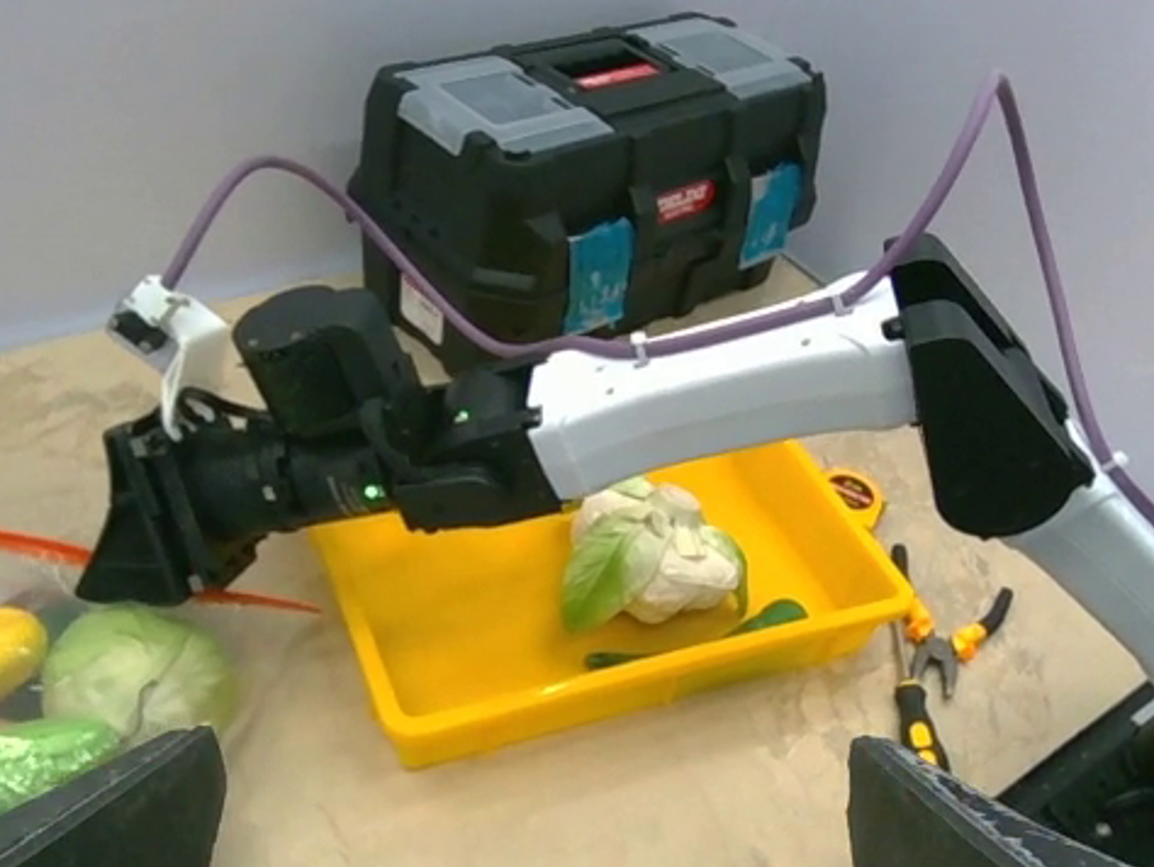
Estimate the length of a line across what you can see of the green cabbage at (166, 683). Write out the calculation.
Real size ≈ 10.0 cm
Edge pixels: (52, 645), (237, 707)
Size in pixels = √((237 − 52)² + (707 − 645)²) = 195 px
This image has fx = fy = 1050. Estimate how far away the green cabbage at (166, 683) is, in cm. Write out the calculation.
Distance = focal length × real size / size in pixels = 1050 × 10.0 / 195 = 53.8 cm
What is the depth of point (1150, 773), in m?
0.673
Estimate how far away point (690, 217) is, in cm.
89.2
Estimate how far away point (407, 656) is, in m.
0.684
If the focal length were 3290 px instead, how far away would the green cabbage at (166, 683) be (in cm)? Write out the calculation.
Distance = focal length × real size / size in pixels = 3290 × 10.0 / 195 = 168.7 cm
